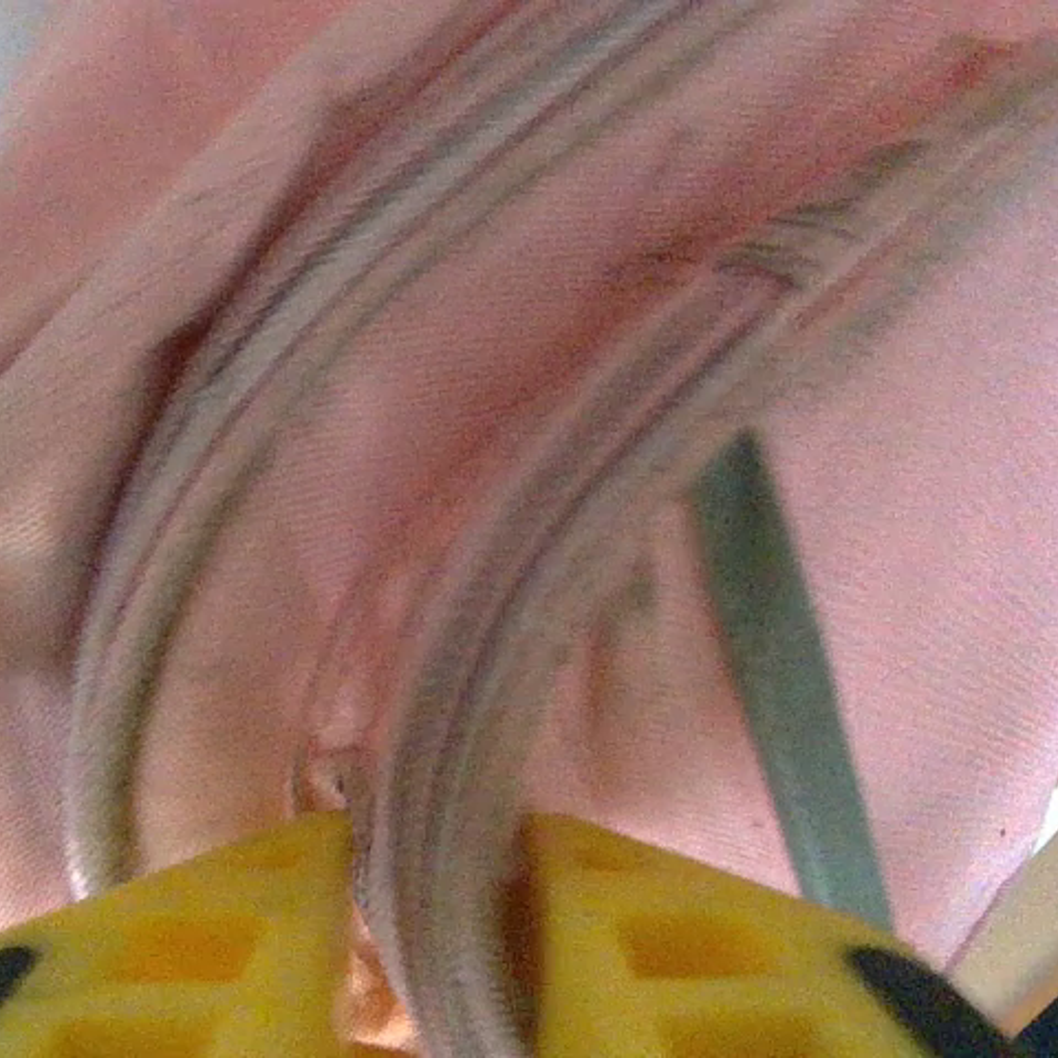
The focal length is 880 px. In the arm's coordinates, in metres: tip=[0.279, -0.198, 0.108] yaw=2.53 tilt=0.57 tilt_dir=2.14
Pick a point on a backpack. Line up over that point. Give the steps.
Backpack: at (170, 560)
Going straight down, the gripper lands at: (432, 851)
Error right in the image ≈ -0.014 m
Error up in the image ≈ 0.022 m
Image right, in the arm's axes = (cos(yaw), sin(yaw)) = (cos(2.53), sin(2.53)) = (-0.819, 0.574)
Image up, in the arm's axes = (-sin(yaw), cos(yaw)) = (-0.574, -0.819)
Move = error right * image right + error up * image up = -0.014 * (-0.819, 0.574) + 0.022 * (-0.574, -0.819) = (-0.001, -0.026) m
New position = tip + move = (0.279, -0.198) + (-0.001, -0.026) = (0.278, -0.224) m
Length of the move = sqrt((-0.001)^2 + (-0.026)^2) = 0.026 m
Lined up before moving (within 0.02 m)? 0.026 >= 0.02, so no
